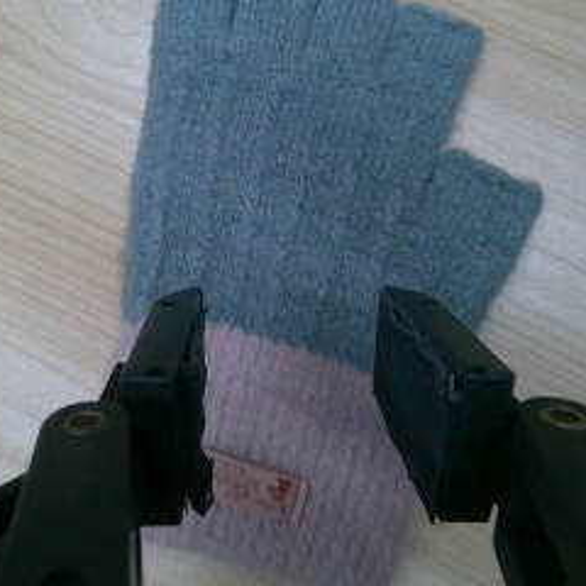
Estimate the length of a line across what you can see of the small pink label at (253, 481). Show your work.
Actual span ≈ 1.2 cm
Edge pixels: (246, 507), (259, 465)
Span in the image = √((259 − 246)² + (507 − 465)²) = 44 px
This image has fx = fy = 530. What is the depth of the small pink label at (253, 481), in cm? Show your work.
Depth = focal length × actual span / span in the image = 530 × 1.2 / 44 = 14.5 cm
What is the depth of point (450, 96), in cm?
14.6
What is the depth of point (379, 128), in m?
0.146
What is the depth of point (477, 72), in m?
0.146
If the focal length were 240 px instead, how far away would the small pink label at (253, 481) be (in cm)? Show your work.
Depth = focal length × actual span / span in the image = 240 × 1.2 / 44 = 6.5 cm
